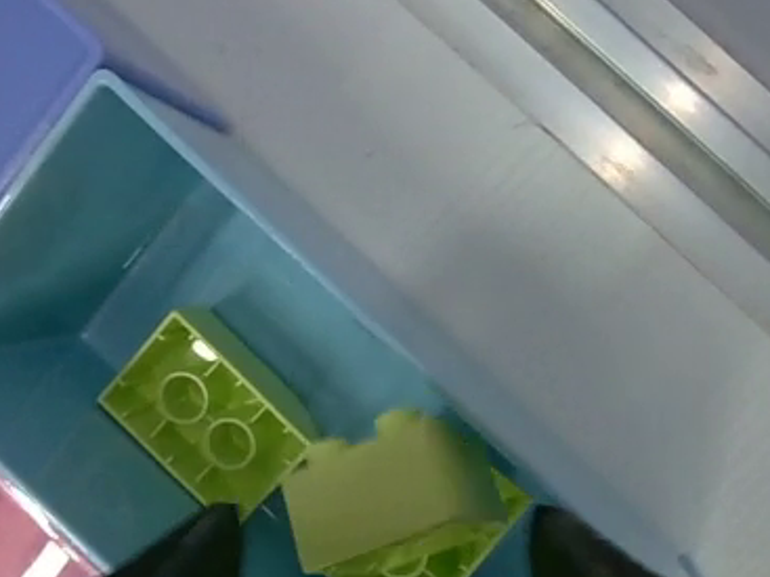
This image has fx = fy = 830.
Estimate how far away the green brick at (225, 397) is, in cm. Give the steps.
Physical size ~ 3.4 cm
Opposite edges: (162, 462), (260, 362)
Size in pixels = sqrt((260 - 162)**2 + (462 - 362)**2) = 140 px
Distance = focal length * physical size / size in pixels = 830 * 3.4 / 140 = 20.2 cm
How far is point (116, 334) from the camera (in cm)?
22.2
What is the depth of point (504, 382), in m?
0.211
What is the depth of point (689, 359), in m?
0.206
